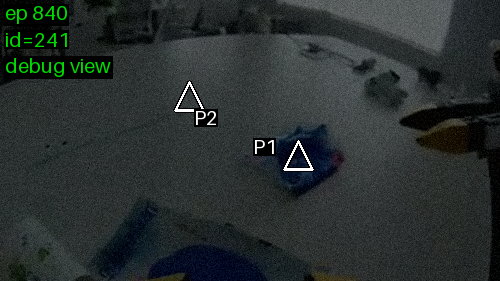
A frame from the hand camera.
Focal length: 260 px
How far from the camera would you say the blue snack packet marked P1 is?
36.1 centimeters

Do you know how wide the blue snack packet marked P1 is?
8.1 centimeters

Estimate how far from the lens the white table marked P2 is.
52.4 centimeters

